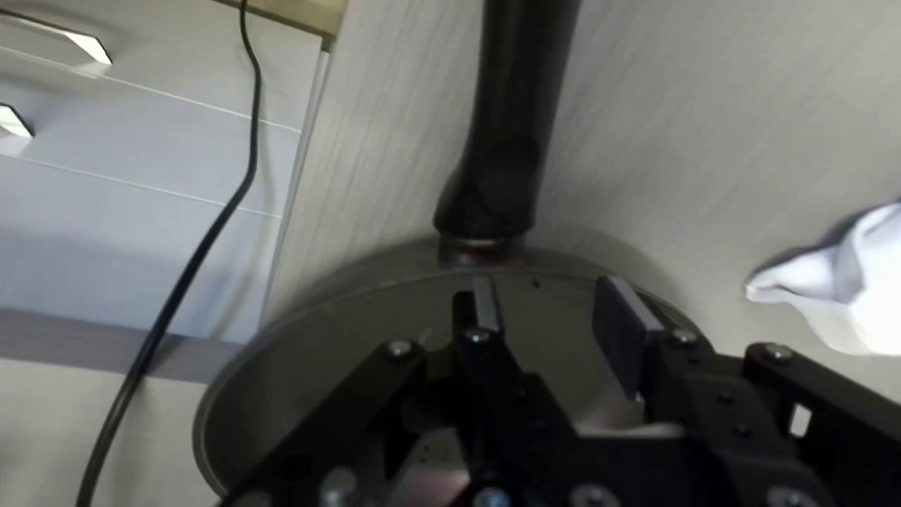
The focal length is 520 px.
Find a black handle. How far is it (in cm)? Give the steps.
Position in the image: (489, 196)
Edges: (474, 110), (551, 126)
Size in the image = √((551 - 474)² + (126 - 110)²) = 79 px
Physical size ≈ 2.9 cm
Distance from the camera = focal length × physical size / size in the image = 520 × 2.9 / 79 = 19.1 cm
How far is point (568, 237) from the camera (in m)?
0.303
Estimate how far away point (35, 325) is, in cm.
32.7
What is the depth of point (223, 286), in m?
0.461
